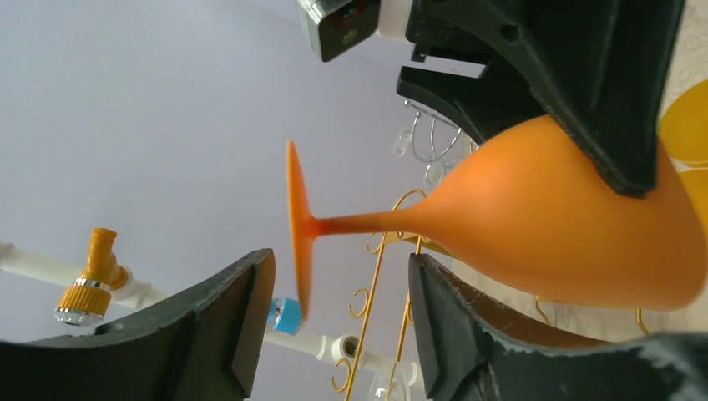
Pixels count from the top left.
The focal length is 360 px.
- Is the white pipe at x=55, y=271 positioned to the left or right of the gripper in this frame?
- Left.
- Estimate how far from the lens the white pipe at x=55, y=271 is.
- 16.0 in.
